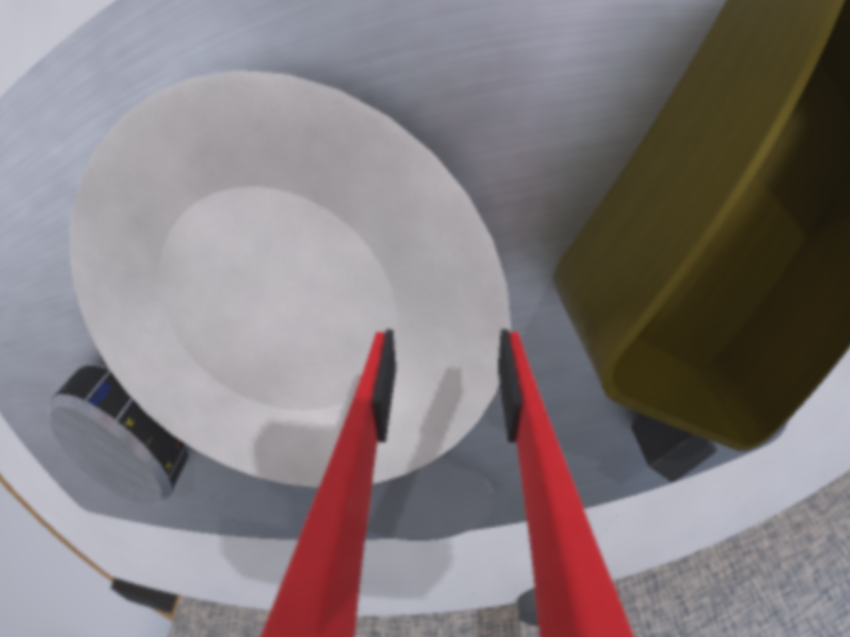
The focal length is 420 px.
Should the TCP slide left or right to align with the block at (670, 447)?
Easy: right.
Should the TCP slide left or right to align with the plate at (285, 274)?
Easy: left.
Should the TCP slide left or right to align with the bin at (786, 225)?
Easy: right.
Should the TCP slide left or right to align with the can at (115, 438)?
Easy: left.
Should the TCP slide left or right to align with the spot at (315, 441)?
Easy: left.
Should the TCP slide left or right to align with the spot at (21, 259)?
Easy: left.
